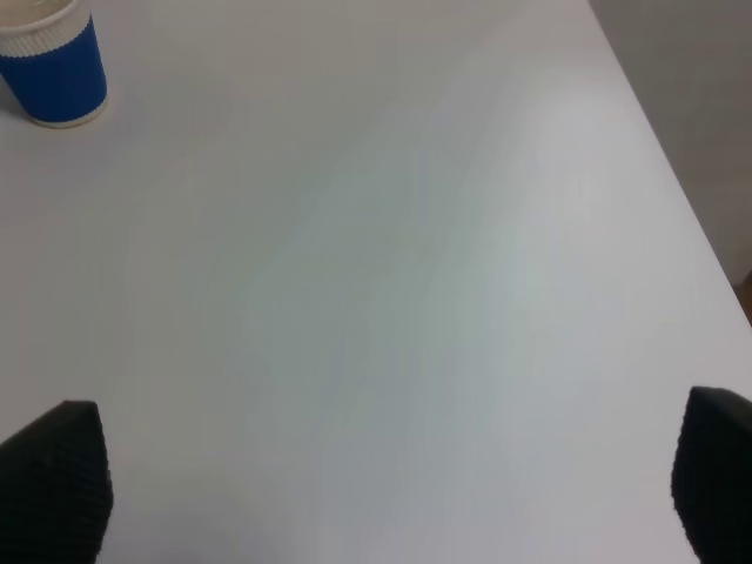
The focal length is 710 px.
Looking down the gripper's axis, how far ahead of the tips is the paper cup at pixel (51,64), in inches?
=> about 15 inches
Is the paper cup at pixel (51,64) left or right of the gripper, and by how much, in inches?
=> left: 8 inches
